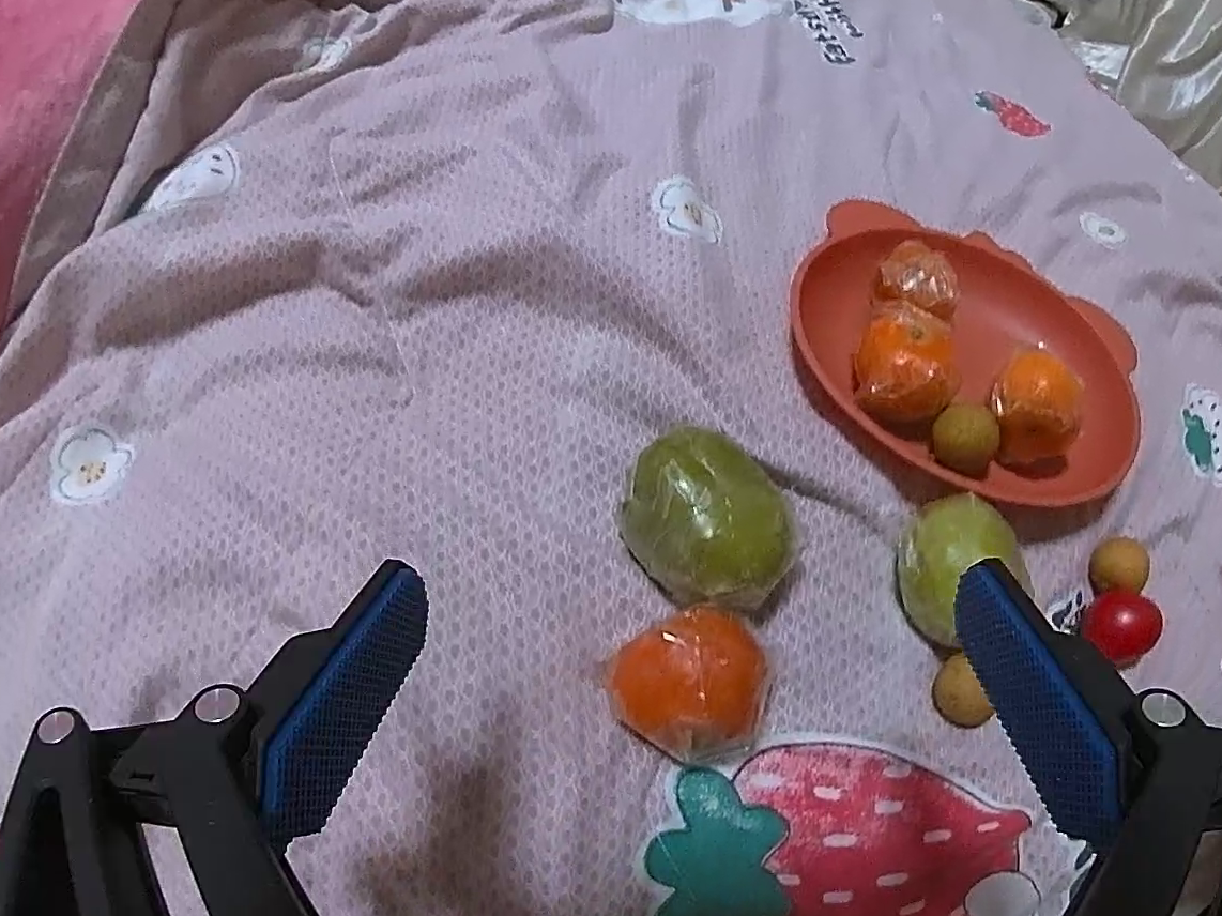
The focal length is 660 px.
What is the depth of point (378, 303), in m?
0.22
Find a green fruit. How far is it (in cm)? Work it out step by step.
Pixel: (708, 525)
Endpoints: (641, 453), (772, 591)
Apparent span = √((772 − 641)² + (591 − 453)²) = 190 px
Real span ≈ 5.2 cm
Distance = focal length × real span / apparent span = 660 × 5.2 / 190 = 18.1 cm
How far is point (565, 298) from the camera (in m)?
0.23
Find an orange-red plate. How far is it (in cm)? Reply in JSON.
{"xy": [1006, 313], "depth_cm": 27.8}
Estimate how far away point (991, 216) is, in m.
0.32
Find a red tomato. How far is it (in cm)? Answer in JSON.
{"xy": [1118, 622], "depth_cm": 19.0}
